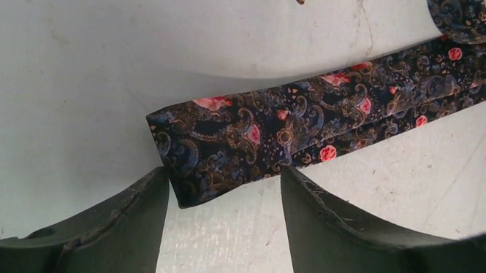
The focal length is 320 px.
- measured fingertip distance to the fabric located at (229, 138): 0.02 metres
